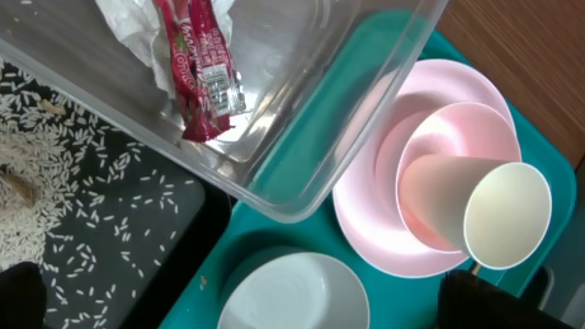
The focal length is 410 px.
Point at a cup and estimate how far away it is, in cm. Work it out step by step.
Pixel: (480, 200)
Endpoints: (468, 252), (480, 158)
Span in the image = √((480 − 468)² + (252 − 158)²) = 95 px
Physical span ≈ 6.6 cm
Distance = focal length × physical span ÷ span in the image = 410 × 6.6 ÷ 95 = 28.5 cm
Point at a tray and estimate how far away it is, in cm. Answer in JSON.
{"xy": [401, 297], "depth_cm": 38.0}
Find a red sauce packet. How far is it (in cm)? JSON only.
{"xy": [207, 87], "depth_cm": 27.1}
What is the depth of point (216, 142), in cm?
31.3
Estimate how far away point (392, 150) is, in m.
0.341
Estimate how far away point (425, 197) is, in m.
0.313
